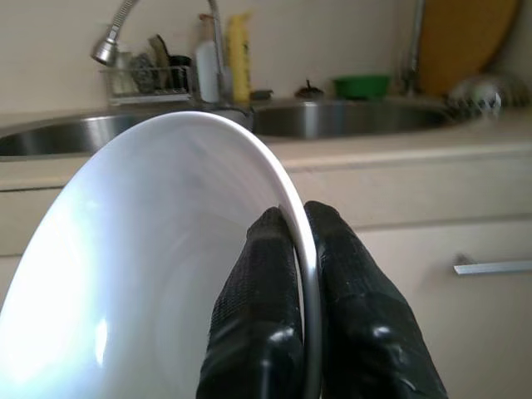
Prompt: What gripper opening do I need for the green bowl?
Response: approximately 0.050 metres

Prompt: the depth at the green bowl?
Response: approximately 0.778 metres

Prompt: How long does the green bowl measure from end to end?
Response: approximately 0.123 metres

